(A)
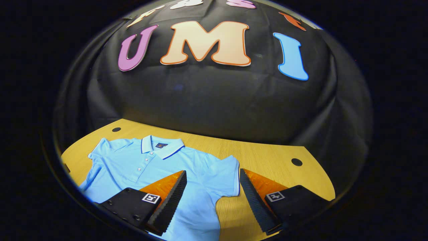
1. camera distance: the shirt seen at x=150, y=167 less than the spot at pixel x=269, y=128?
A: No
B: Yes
B
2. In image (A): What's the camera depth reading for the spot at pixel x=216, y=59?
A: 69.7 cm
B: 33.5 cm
B
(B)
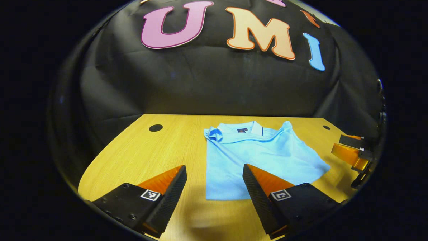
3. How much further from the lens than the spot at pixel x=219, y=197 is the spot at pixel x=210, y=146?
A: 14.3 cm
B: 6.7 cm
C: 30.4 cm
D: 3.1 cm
A
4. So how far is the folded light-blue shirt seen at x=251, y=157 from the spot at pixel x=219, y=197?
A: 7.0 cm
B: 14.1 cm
B
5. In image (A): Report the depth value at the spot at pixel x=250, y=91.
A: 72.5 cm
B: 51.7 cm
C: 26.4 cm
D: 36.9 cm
D
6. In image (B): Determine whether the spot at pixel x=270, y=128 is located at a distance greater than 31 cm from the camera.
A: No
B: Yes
B
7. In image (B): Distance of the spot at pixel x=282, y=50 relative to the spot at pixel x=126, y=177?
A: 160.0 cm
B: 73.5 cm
B
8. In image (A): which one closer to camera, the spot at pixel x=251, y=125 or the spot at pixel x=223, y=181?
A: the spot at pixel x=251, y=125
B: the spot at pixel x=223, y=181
B
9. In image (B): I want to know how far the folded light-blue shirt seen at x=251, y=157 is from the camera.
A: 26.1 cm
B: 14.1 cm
A
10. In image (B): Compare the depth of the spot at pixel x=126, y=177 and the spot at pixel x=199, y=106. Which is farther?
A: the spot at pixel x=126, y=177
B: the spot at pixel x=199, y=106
B
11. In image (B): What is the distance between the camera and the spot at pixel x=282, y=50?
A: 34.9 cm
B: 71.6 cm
A
